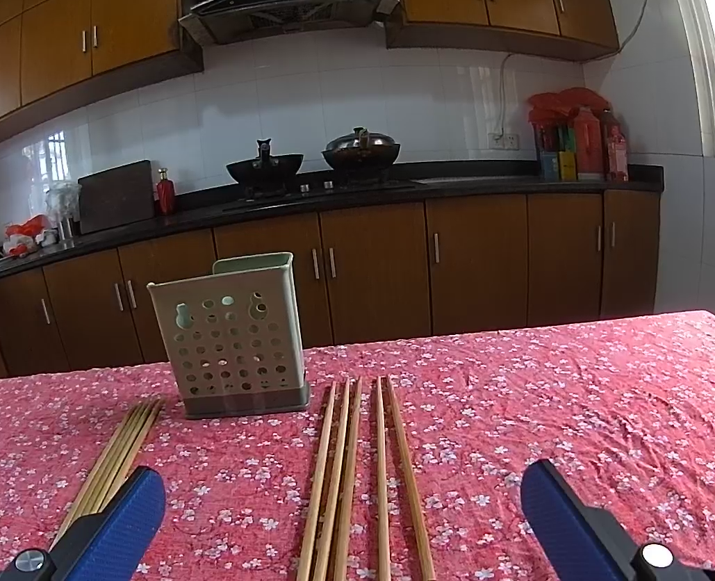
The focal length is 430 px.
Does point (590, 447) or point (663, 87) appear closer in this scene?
point (590, 447)

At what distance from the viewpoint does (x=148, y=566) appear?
21.1cm

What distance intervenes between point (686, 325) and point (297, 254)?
1.228 meters

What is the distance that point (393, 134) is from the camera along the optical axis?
1.965 metres

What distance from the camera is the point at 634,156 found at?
171.5 centimetres

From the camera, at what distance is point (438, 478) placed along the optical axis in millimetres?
287

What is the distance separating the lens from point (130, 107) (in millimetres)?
1786

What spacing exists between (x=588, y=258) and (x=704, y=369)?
136.5cm

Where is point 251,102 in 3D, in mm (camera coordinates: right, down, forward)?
(-486, -902, 1858)

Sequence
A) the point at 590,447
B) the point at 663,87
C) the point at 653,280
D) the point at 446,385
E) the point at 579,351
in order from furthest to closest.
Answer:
the point at 653,280 → the point at 663,87 → the point at 579,351 → the point at 446,385 → the point at 590,447

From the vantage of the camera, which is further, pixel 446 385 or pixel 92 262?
pixel 92 262

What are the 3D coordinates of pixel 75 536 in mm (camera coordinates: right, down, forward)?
(-60, 50, 65)

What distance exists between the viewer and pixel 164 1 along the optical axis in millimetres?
1355

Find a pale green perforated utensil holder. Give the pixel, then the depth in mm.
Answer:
[234, 338], 374 mm

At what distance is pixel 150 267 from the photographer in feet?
4.718

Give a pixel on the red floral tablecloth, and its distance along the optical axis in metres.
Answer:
[623,436], 0.299 metres

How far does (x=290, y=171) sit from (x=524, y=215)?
3.016 feet

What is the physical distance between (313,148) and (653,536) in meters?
1.973

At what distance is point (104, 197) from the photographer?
5.927 ft
